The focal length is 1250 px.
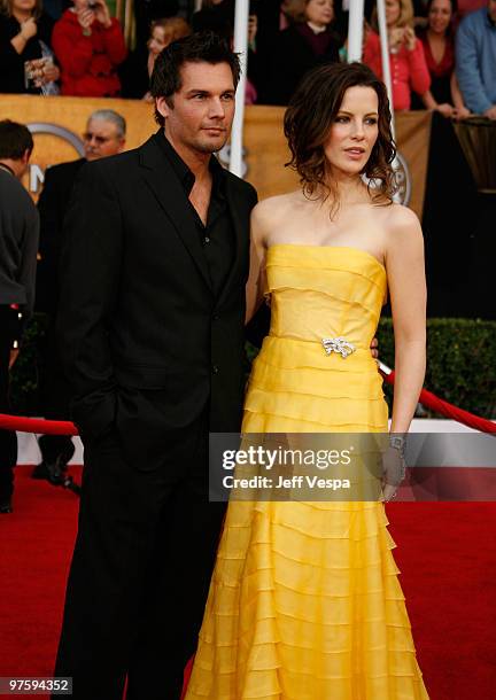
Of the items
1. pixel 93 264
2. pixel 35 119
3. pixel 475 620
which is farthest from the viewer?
pixel 35 119

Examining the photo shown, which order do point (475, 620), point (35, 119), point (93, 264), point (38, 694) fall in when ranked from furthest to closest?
point (35, 119)
point (475, 620)
point (38, 694)
point (93, 264)

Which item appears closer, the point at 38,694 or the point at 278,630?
the point at 278,630

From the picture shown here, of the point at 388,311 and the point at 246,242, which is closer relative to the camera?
the point at 246,242

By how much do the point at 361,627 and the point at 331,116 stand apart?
131 centimetres

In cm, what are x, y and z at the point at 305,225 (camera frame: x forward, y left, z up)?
(332, -15, 33)

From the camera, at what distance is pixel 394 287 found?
3.24 metres

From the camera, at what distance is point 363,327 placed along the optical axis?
328 cm

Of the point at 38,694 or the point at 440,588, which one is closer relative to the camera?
the point at 38,694

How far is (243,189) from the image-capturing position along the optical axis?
11.1 ft

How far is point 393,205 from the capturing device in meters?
3.29

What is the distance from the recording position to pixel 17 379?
7903mm

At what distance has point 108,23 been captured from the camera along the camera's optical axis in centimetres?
839

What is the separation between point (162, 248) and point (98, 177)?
0.24 meters

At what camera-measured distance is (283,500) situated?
127 inches

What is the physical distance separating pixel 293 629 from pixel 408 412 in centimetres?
63

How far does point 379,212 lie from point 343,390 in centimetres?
47

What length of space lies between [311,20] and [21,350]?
2.99 m

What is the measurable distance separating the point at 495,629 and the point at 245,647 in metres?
1.93

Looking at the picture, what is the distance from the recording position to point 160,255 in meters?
3.10

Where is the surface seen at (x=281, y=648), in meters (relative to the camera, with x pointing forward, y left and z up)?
(3.14, -0.09, -0.75)

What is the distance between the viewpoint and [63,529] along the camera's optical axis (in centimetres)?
614

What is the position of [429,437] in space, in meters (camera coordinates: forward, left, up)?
(7.85, -1.14, -0.55)
